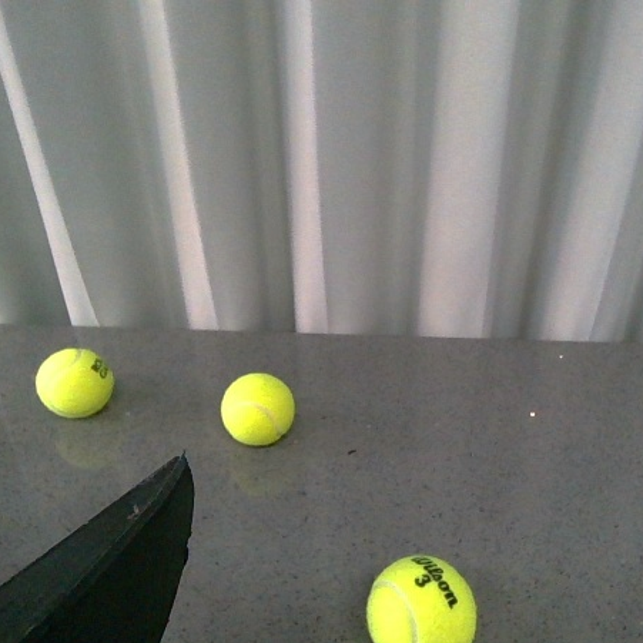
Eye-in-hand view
From the camera, how far is the tennis ball at 422,613?
(A) 22.4 cm (B) 46.5 cm (C) 32.3 cm (D) 15.6 cm
(C)
Alignment to the tennis ball at 422,613, two components please: lateral and vertical.
(A) 1.9 cm to the right, 22.3 cm up (B) 1.9 cm to the right, 22.3 cm down
(B)
